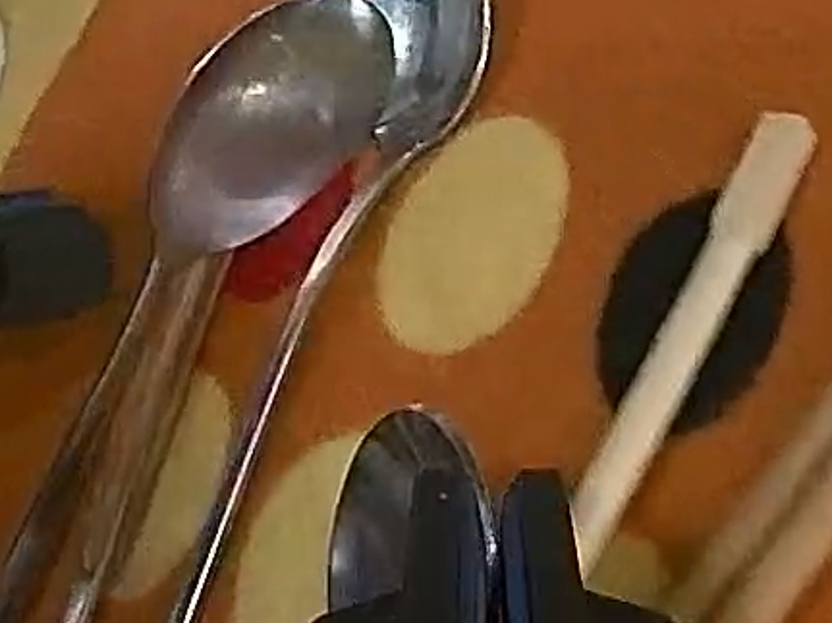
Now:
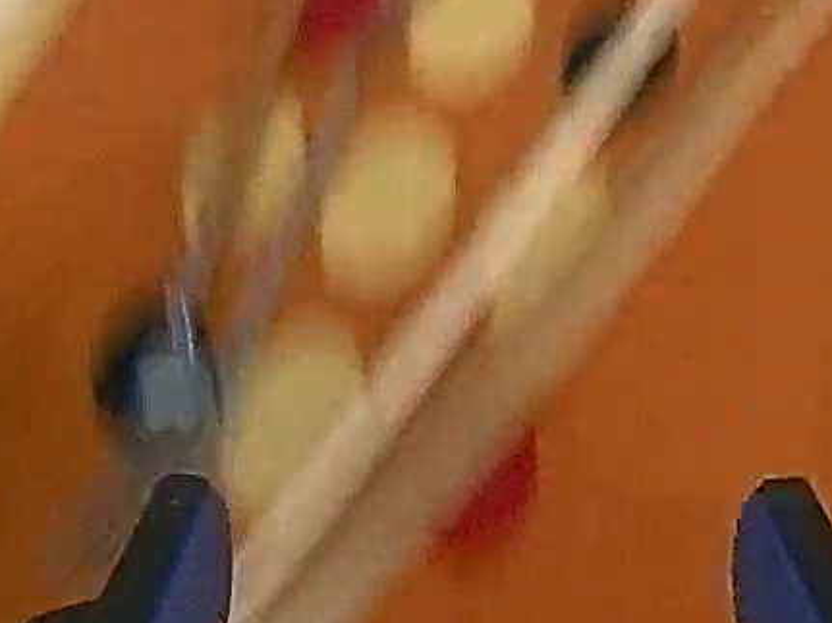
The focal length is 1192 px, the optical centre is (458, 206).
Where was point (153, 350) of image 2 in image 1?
out of view
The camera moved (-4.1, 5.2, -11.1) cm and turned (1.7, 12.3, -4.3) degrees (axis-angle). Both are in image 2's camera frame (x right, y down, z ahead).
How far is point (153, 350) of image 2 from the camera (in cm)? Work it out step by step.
In image 1: out of view, so can't triangulate
Depth ≈ 25.6 cm
